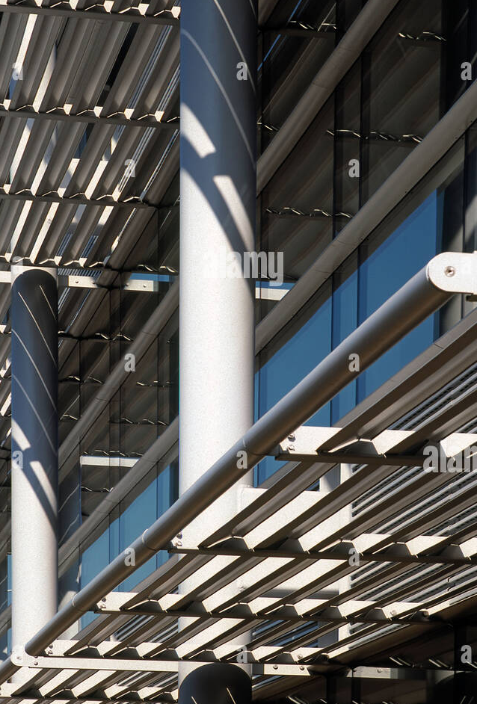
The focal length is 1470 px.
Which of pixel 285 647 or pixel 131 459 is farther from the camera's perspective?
pixel 131 459

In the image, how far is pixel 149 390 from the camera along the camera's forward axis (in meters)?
17.5

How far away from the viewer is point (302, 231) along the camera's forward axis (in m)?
12.1

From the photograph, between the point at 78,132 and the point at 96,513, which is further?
the point at 96,513

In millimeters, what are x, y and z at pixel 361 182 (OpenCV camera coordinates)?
(900, -1238, 10719)

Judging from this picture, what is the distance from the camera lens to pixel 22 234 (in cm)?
1554

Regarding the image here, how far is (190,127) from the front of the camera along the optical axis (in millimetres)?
9488

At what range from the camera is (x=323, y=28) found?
1153cm

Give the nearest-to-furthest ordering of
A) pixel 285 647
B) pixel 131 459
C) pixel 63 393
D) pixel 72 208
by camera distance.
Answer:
1. pixel 285 647
2. pixel 72 208
3. pixel 131 459
4. pixel 63 393

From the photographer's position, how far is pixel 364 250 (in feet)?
35.1

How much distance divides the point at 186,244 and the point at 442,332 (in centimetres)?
179

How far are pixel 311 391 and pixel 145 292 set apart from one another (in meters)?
12.1

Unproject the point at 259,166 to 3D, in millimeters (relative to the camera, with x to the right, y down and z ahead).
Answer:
(188, -1643, 12958)

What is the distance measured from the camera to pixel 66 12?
10.8 meters

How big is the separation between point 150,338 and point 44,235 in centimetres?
242

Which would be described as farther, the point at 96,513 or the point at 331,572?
the point at 96,513

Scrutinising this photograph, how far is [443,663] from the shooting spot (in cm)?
1159

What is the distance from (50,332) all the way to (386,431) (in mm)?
10773

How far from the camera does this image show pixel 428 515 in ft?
25.8

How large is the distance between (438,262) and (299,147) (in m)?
7.85

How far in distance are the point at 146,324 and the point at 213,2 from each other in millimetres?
8611

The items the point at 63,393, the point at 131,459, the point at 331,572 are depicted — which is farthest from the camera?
the point at 63,393

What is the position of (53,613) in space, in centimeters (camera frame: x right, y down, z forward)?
(-208, 294, 1663)
